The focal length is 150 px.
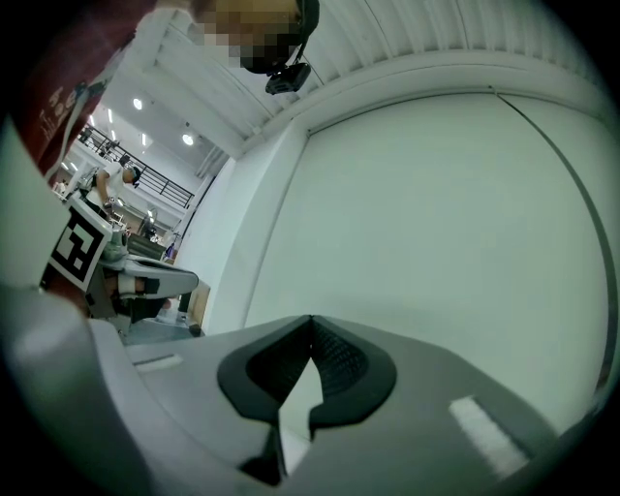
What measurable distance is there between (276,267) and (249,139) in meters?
1.98

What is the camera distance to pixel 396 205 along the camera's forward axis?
53.4 cm

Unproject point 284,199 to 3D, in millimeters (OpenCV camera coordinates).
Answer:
(-203, -340, 1016)

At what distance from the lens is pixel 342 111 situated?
107.8 cm

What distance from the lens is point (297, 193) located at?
95.2 centimetres

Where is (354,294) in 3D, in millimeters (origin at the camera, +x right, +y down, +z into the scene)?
(149, 171, 501)

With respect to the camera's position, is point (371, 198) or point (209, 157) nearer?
point (371, 198)

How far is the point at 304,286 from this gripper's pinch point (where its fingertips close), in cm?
53.8

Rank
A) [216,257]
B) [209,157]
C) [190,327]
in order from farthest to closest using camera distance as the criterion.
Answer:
1. [209,157]
2. [216,257]
3. [190,327]

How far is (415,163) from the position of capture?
0.55 metres

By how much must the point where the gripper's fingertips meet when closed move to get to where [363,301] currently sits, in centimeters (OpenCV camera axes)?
(18.3, 13.8, 36.4)

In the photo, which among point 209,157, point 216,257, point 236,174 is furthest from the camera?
point 209,157

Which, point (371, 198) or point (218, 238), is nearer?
point (371, 198)

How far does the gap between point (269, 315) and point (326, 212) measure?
0.59m

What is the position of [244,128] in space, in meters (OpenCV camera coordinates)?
(-0.994, -1.727, 1.690)

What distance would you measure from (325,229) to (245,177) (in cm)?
98.1

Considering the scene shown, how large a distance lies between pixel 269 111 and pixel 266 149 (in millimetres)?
748

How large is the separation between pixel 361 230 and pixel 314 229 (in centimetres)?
24.6

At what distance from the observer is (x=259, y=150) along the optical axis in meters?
1.45

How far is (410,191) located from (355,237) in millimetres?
307

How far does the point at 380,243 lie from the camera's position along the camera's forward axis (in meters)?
0.52

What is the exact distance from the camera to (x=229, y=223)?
35.42 inches

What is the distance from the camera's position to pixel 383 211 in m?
0.56

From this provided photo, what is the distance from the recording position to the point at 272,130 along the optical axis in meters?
1.49

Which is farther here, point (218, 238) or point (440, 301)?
point (218, 238)

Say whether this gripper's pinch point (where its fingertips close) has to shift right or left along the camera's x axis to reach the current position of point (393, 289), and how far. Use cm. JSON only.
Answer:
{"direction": "right", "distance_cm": 27.2}

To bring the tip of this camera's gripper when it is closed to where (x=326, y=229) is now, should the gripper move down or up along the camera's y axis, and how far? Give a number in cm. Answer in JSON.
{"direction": "up", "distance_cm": 13.4}
